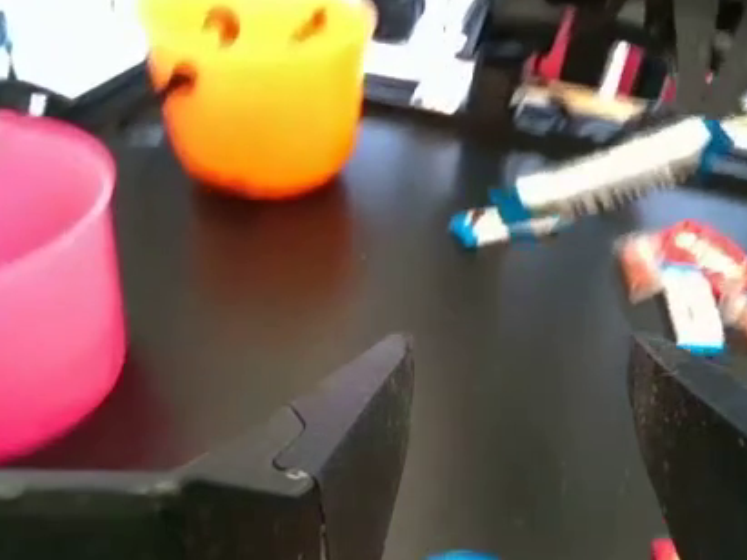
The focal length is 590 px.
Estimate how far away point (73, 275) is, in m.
0.259
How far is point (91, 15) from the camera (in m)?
2.967
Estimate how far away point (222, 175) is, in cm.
45.3
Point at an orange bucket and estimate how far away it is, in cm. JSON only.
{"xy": [215, 24], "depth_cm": 50.5}
